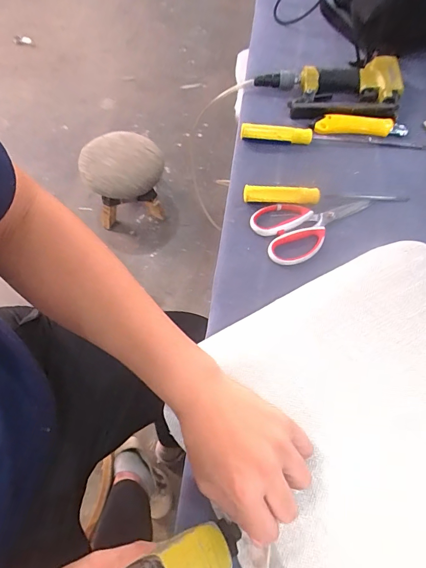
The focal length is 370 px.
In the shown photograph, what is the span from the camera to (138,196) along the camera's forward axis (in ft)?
4.469

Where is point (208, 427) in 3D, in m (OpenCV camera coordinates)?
(-0.004, 0.126, 0.326)

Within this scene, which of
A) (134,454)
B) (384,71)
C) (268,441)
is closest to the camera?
(268,441)

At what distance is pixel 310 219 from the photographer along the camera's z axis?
56.4 cm

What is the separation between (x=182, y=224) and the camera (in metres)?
1.556

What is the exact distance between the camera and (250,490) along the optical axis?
0.982ft

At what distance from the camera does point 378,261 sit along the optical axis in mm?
455

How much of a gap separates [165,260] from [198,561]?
129.9 cm

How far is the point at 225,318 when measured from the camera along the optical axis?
1.621ft

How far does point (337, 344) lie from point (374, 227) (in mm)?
254

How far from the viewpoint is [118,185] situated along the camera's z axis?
4.559ft

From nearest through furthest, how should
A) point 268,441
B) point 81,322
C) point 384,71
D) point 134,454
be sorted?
point 268,441
point 81,322
point 384,71
point 134,454

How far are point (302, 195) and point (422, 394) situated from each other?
32.3cm

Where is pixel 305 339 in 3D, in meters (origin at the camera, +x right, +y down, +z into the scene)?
(0.102, 0.061, 0.410)

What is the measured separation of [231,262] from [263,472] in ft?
0.963

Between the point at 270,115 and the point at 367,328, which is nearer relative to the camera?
the point at 367,328

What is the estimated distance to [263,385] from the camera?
0.388m

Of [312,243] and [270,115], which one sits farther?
[270,115]

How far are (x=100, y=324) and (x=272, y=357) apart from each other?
183mm

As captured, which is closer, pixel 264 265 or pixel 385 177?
pixel 264 265

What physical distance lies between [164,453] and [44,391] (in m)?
0.805

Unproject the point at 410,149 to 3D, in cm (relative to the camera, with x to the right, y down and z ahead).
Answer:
(34.1, -23.3, 64.4)

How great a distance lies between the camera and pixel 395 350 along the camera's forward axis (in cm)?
39.9
